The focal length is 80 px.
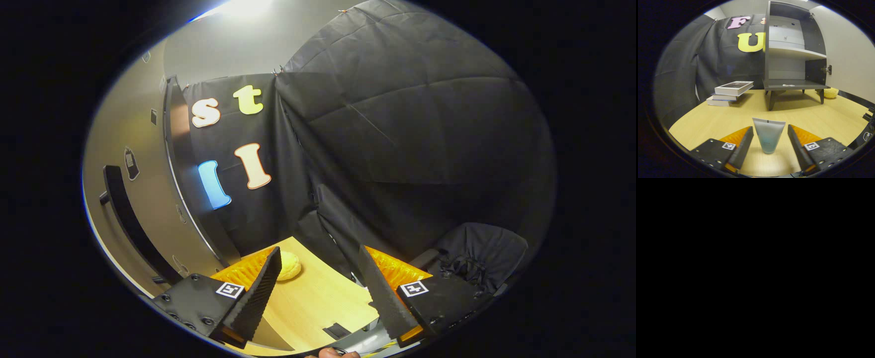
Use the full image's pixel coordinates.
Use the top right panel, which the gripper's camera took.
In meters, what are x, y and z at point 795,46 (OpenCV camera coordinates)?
(0.347, -0.457, 0.567)

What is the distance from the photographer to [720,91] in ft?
1.526

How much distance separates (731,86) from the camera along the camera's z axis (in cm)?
50.6

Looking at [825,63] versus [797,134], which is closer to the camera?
[797,134]

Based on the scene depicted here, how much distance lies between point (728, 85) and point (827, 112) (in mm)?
650

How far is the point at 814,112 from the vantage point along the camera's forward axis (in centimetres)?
32.3

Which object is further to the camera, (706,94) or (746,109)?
(706,94)

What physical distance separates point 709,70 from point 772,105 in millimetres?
859

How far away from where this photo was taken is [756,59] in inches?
31.49

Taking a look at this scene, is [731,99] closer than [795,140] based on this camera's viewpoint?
No

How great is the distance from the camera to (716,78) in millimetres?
842

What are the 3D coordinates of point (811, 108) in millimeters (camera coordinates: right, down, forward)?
(321, 133, 366)

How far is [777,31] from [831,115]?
0.878 metres

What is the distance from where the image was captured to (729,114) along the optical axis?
0.397 m

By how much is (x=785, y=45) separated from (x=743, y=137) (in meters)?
0.762

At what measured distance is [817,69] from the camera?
423mm

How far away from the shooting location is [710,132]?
0.243 meters
